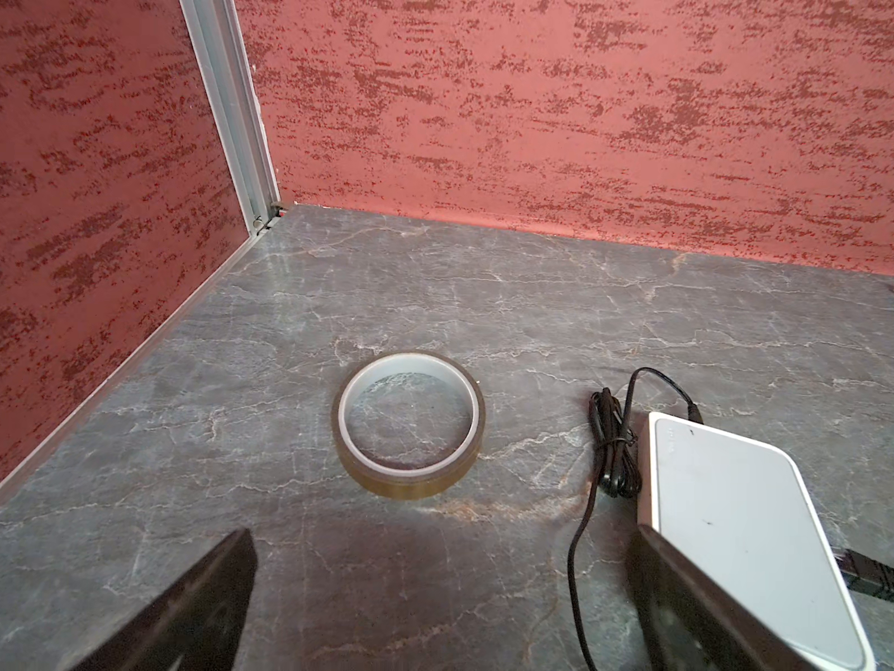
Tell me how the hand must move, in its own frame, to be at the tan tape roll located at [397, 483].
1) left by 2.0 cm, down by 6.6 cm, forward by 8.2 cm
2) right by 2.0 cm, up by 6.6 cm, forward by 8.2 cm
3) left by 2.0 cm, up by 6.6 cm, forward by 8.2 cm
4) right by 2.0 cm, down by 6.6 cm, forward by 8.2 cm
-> 1
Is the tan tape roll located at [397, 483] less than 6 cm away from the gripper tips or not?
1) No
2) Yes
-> 1
